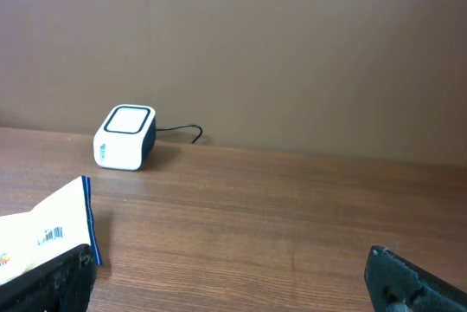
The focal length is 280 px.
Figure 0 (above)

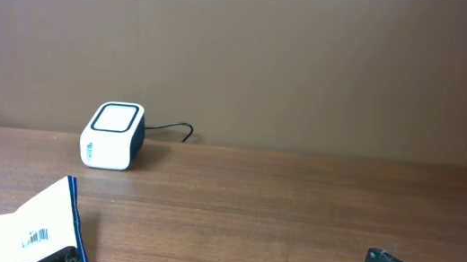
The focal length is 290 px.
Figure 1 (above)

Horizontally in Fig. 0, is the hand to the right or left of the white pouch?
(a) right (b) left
(a)
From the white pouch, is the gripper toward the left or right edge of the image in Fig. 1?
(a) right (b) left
(a)
